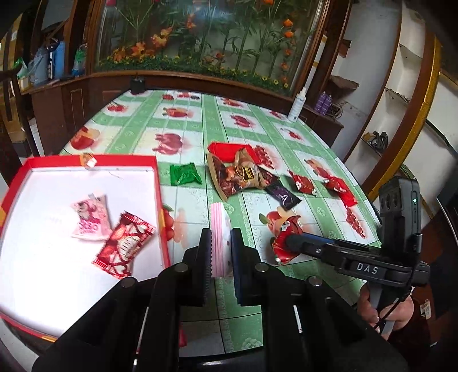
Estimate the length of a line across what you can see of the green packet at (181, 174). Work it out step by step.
True span ≈ 4.8 cm
Opposite edges: (169, 174), (198, 174)
Span in pixels = 198 - 169 = 29 px
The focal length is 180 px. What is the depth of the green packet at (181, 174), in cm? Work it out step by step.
Depth = focal length * true span / span in pixels = 180 * 4.8 / 29 = 29.8 cm
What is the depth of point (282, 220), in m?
0.272
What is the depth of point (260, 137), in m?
0.488
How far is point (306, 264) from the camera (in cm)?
21.8
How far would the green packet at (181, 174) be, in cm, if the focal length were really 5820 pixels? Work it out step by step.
Depth = focal length * true span / span in pixels = 5820 * 4.8 / 29 = 963.3 cm
